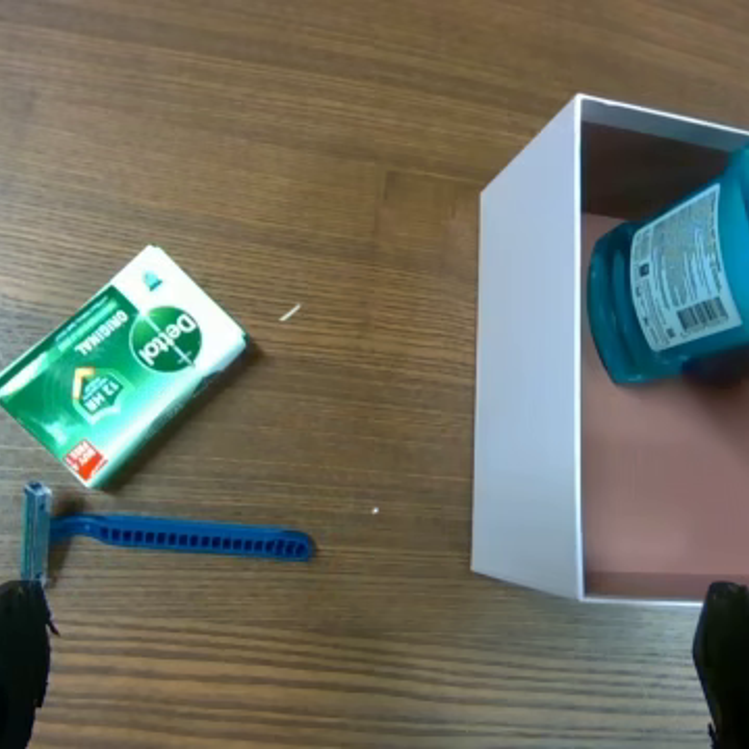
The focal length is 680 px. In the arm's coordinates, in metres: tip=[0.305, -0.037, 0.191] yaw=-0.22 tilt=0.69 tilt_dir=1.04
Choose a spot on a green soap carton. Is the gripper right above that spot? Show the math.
Green soap carton: pixel (113, 373)
Spot straight below the gripper: (256, 543)
Gap right in the picture ~ -0.060 m
Gap up in the picture ~ 0.066 m
Picture right, in the arm's axes = (cos(yaw), sin(yaw)) = (cos(-0.22), sin(-0.22)) = (0.976, -0.218)
Picture up, in the arm's axes = (-sin(yaw), cos(yaw)) = (0.218, 0.976)
Move = gap right * picture right + gap up * picture up = -0.060 * (0.976, -0.218) + 0.066 * (0.218, 0.976) = (-0.044, 0.077) m
Target = tip + move = (0.305, -0.037) + (-0.044, 0.077) = (0.261, 0.040) m
Length of the move = sqrt((-0.044)**2 + 0.077**2) = 0.089 m
Lined up (within 0.02 m)? 0.089 >= 0.02, so no
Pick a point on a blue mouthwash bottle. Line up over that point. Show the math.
Blue mouthwash bottle: pixel (729, 277)
Spot straight below the gripper: (256, 543)
Gap right in the picture ~ 0.165 m
Gap up in the picture ~ 0.101 m
Picture right, in the arm's axes = (cos(yaw), sin(yaw)) = (cos(-0.22), sin(-0.22)) = (0.976, -0.218)
Picture up, in the arm's axes = (-sin(yaw), cos(yaw)) = (0.218, 0.976)
Move = gap right * picture right + gap up * picture up = 0.165 * (0.976, -0.218) + 0.101 * (0.218, 0.976) = (0.183, 0.063) m
Target = tip + move = (0.305, -0.037) + (0.183, 0.063) = (0.488, 0.026) m
Length of the move = sqrt(0.183**2 + 0.063**2) = 0.194 m
Lined up to begin with (within 0.02 m)? 0.194 >= 0.02, so no
